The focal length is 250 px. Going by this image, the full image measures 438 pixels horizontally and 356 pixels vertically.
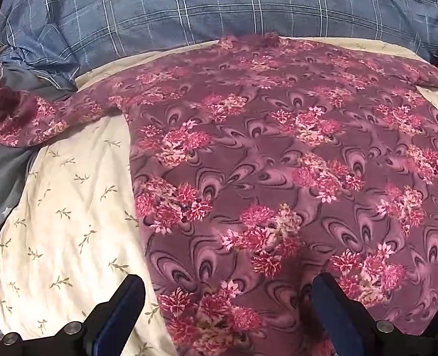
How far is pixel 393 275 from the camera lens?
0.531ft

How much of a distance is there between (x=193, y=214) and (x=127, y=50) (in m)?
0.455

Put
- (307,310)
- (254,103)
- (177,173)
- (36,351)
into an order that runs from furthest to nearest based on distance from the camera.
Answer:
(254,103) → (177,173) → (307,310) → (36,351)

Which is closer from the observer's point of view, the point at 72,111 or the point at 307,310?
the point at 307,310

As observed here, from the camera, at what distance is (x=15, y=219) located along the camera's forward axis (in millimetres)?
226

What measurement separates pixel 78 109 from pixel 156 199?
248 millimetres

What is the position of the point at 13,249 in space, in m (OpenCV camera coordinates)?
(-0.231, 0.071, 0.200)

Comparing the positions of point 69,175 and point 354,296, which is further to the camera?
point 69,175

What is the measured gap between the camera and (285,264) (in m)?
0.168

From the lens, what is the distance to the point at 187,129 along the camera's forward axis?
0.859 feet

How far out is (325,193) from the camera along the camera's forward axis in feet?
0.658

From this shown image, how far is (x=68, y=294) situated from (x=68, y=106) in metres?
0.339

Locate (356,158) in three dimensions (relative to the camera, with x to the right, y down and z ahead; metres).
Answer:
(0.136, -0.022, 0.221)

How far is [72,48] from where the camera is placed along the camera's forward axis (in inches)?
17.51

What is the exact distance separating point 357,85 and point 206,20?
33.6 centimetres

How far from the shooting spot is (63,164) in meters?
0.279

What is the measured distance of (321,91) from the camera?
29.8 centimetres

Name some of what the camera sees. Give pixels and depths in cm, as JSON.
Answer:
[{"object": "cream leaf-print cushion", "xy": [64, 216], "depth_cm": 22.6}]
